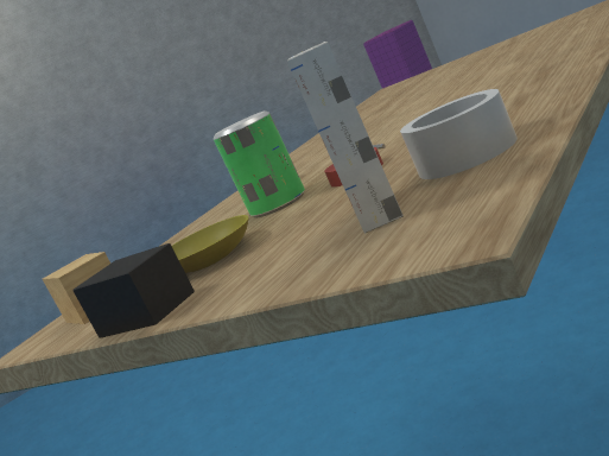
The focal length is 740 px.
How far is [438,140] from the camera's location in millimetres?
662

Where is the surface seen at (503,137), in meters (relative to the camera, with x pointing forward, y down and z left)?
(0.666, -0.082, -0.181)

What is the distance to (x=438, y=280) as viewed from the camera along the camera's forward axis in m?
0.47

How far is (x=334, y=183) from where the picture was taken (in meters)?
0.85

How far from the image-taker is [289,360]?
268.8 cm

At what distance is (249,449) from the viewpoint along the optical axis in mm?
2191

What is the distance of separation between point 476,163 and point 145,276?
0.31 m

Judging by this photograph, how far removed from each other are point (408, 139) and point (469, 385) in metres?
1.44

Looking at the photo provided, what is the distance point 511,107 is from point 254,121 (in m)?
0.29

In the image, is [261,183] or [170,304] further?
[261,183]

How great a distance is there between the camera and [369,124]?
3.972ft

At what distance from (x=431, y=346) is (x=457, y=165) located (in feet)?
5.60

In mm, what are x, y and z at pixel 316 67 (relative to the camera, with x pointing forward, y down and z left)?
(581, -127, -9)

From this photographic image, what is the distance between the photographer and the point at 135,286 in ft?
2.05

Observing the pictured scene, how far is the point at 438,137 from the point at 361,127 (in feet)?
0.33

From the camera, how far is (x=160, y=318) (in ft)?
2.10

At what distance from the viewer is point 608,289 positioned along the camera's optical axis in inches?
84.43

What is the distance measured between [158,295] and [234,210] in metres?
0.37

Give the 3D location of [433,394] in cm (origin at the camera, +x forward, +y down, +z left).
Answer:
(202.2, 45.5, -35.3)
